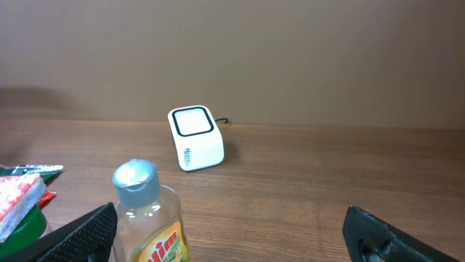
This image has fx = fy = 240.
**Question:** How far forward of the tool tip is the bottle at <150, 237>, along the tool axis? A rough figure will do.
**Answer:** Approximately 6 cm.

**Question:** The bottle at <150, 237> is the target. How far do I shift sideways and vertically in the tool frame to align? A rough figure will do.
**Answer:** Move 6 cm left and 8 cm down.

